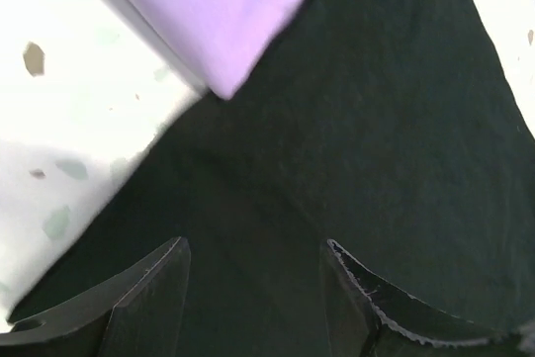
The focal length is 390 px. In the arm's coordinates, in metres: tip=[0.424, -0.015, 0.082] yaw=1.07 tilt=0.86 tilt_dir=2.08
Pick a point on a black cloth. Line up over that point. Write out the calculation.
Black cloth: pixel (374, 134)
Spot straight below the gripper: (189, 212)
Gap right in the picture ≈ 0.139 m
Gap up in the picture ≈ 0.041 m
Picture right, in the arm's axes = (cos(yaw), sin(yaw)) = (cos(1.07), sin(1.07)) = (0.480, 0.877)
Picture up, in the arm's axes = (-sin(yaw), cos(yaw)) = (-0.877, 0.480)
Move = gap right × picture right + gap up × picture up = 0.139 × (0.480, 0.877) + 0.041 × (-0.877, 0.480) = (0.031, 0.142) m
New position = tip + move = (0.424, -0.015) + (0.031, 0.142) = (0.455, 0.127) m
Distance to move = √(0.031² + 0.142²) = 0.145 m
Lined up before the move (within 0.02 m)? 0.145 ≥ 0.02, so no
